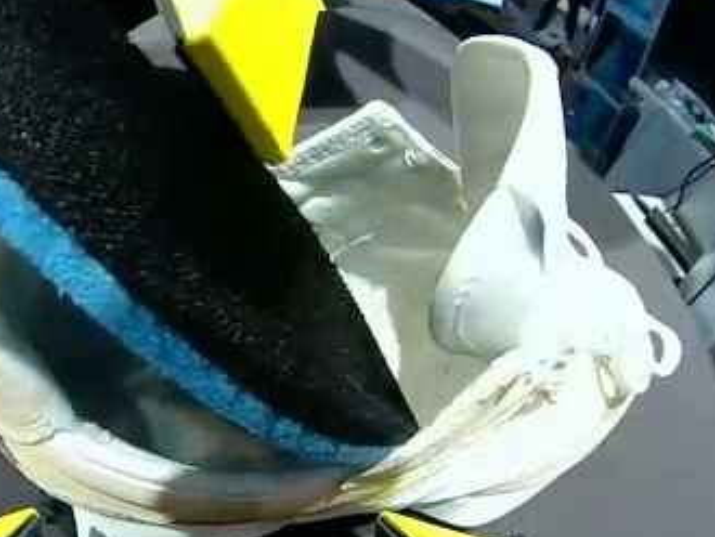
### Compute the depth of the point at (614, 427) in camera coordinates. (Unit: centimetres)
22.4 centimetres.

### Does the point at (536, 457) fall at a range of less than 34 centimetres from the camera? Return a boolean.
True

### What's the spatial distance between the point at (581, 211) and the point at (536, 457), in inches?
10.4 inches.

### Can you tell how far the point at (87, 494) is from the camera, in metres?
0.083 metres.

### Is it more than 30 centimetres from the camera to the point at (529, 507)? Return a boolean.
False

